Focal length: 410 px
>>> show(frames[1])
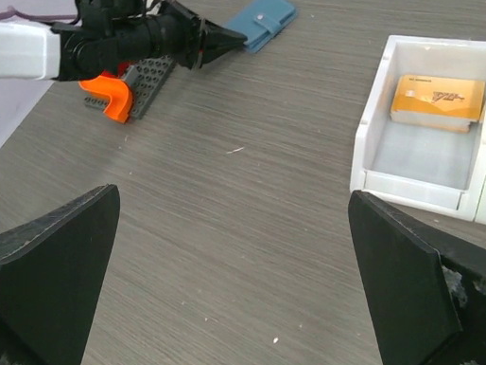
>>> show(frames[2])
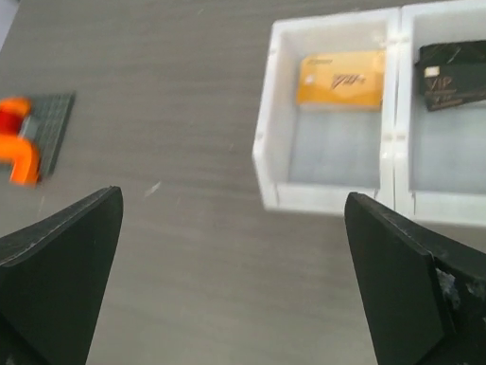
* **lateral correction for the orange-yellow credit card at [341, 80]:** right: 107 mm
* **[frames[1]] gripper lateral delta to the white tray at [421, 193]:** right: 184 mm
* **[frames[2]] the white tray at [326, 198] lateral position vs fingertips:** right: 83 mm
